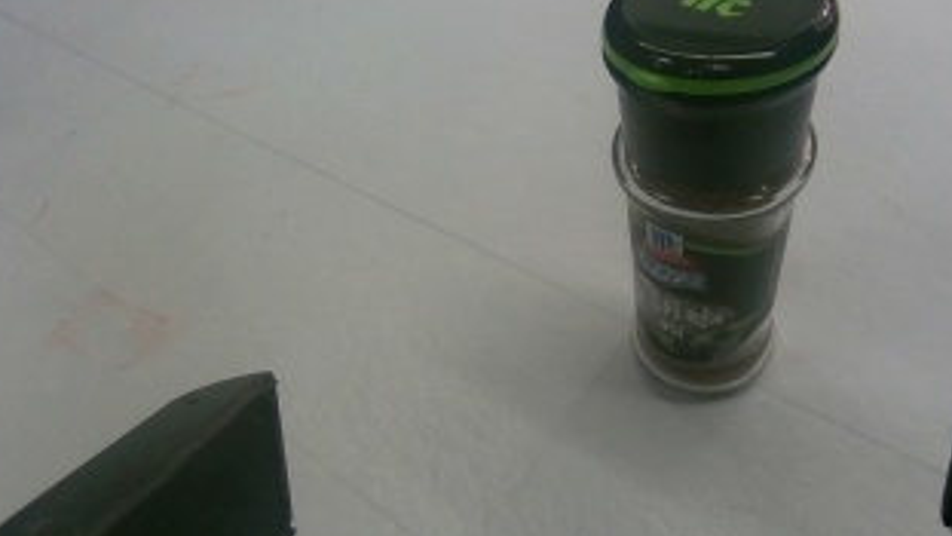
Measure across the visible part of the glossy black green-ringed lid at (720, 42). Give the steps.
Physical span: about 3.9 cm
Opposite edges: (604, 42), (834, 42)
Span in pixels = 834 - 604 = 230 px
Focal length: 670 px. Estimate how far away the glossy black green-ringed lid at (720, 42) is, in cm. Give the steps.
Depth = focal length * physical span / span in pixels = 670 * 3.9 / 230 = 11.4 cm
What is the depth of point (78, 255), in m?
0.276
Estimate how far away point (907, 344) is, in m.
0.196
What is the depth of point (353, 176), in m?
0.276
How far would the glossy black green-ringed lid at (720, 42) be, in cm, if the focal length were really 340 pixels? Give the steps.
Depth = focal length * physical span / span in pixels = 340 * 3.9 / 230 = 5.8 cm
